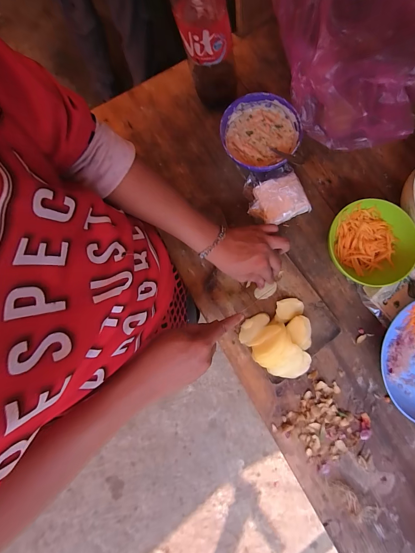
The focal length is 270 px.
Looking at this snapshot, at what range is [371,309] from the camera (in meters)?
0.462

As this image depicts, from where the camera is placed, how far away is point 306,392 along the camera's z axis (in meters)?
0.499

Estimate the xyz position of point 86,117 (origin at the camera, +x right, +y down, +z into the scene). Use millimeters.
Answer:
(-127, -175, 284)

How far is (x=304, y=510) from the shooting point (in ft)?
4.051

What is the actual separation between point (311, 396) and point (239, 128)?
52.1 cm

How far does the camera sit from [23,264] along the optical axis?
0.752 ft

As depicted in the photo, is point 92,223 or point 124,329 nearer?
point 92,223

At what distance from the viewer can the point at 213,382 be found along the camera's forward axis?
1333 millimetres

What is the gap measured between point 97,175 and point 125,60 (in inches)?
42.27

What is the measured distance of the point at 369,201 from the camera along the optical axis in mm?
417

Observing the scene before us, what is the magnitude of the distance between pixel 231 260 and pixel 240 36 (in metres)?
0.548

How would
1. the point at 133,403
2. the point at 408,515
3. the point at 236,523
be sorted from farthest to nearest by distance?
the point at 236,523
the point at 408,515
the point at 133,403

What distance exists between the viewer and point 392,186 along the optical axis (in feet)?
1.535

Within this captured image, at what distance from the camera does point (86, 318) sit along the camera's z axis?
0.927 feet

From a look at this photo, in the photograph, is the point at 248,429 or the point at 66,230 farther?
the point at 248,429

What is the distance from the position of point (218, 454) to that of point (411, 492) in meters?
0.958

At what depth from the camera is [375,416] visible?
1.574 ft

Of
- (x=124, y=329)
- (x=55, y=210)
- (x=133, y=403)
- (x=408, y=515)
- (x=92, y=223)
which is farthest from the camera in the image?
(x=408, y=515)

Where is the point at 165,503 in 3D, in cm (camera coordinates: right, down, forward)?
(-14.8, 93.1, 132.9)

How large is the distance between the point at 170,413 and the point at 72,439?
106.3cm

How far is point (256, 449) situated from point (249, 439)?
5.1 centimetres

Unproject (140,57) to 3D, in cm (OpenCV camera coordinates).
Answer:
(-26.5, -89.9, 99.7)

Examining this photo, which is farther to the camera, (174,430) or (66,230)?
(174,430)
